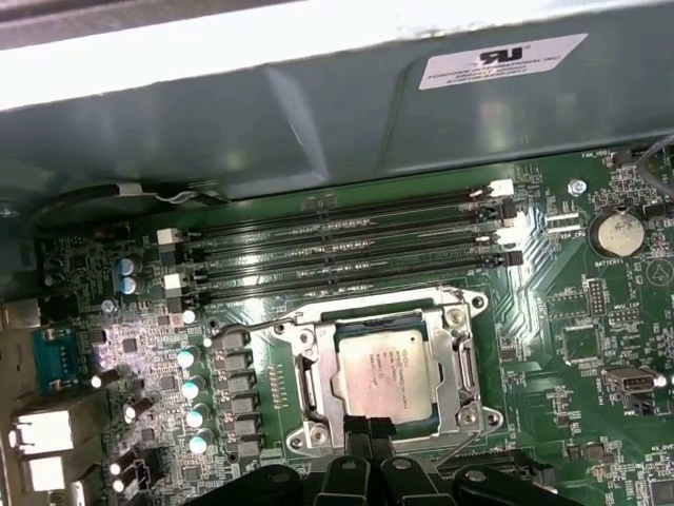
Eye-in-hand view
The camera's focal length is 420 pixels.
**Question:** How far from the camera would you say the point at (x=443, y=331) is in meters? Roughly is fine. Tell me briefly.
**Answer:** Somewhere near 0.19 metres.

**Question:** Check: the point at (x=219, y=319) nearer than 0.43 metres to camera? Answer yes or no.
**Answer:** Yes

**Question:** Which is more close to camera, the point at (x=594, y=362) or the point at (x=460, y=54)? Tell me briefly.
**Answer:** Going with the point at (x=460, y=54).

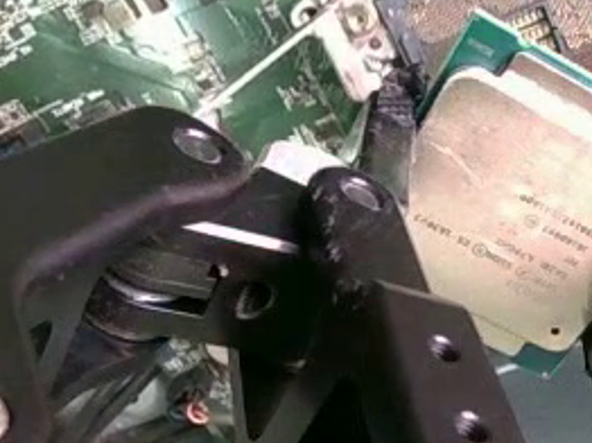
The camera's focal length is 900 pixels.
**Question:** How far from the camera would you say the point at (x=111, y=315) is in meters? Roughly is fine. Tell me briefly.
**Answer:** Somewhere near 0.11 metres.

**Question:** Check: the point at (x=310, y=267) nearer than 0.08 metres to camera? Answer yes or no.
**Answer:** No

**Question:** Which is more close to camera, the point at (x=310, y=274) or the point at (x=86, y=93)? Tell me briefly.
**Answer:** Going with the point at (x=310, y=274).

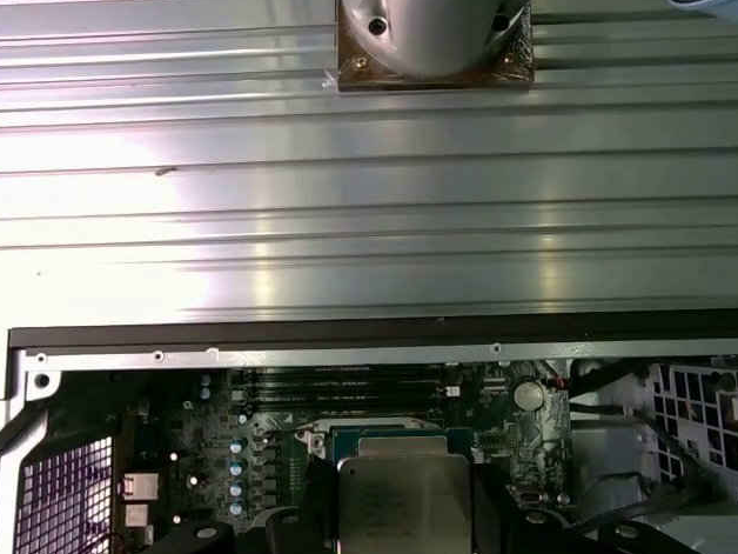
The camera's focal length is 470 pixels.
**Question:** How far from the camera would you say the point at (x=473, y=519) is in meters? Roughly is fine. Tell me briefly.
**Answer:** Somewhere near 0.13 metres.

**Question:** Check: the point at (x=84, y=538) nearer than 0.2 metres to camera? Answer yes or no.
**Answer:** No

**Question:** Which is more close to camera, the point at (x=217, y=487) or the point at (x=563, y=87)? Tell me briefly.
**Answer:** Going with the point at (x=217, y=487).

